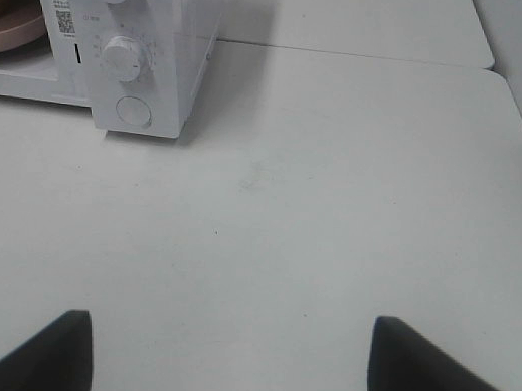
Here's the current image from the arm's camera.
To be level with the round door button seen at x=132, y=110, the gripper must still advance 41.8 centimetres.
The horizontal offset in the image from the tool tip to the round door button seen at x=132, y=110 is 9.7 centimetres to the left.
